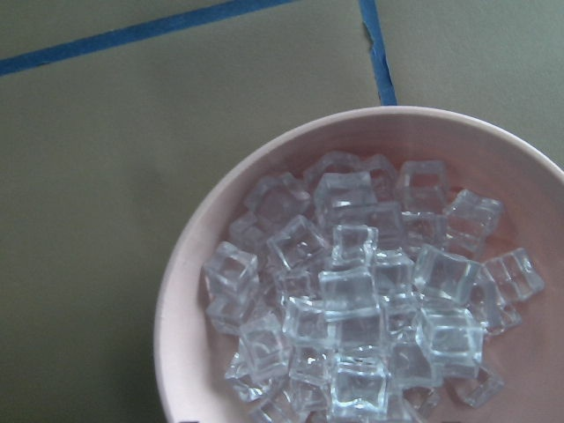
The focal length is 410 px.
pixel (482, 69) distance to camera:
26 cm
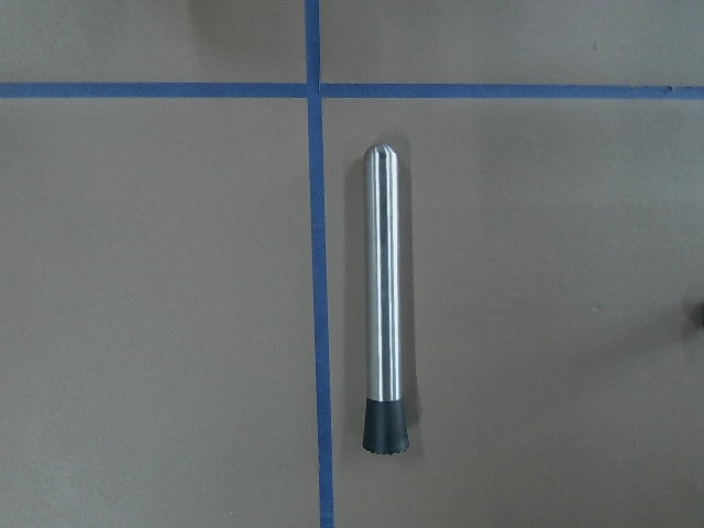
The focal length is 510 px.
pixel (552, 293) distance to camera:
38 cm
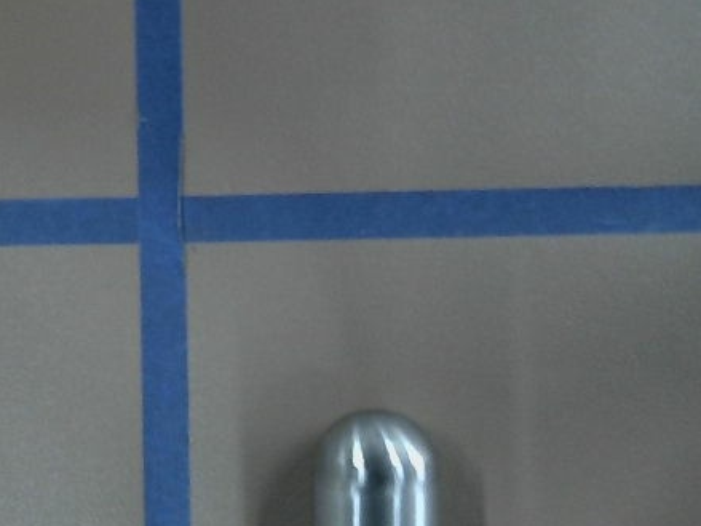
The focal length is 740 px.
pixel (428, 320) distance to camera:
16 cm
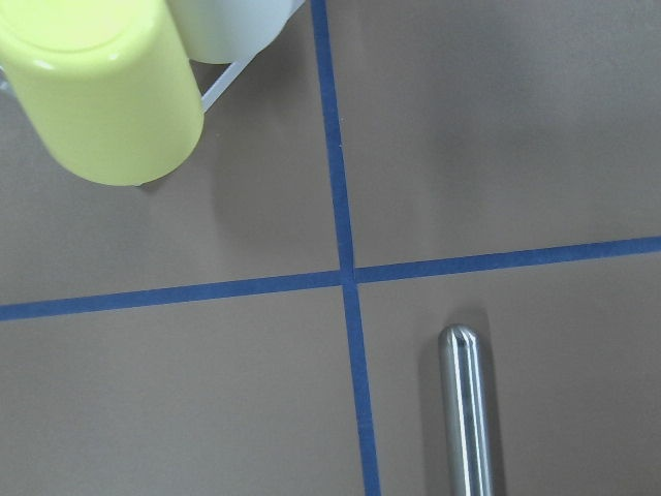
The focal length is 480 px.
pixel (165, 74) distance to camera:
19 cm
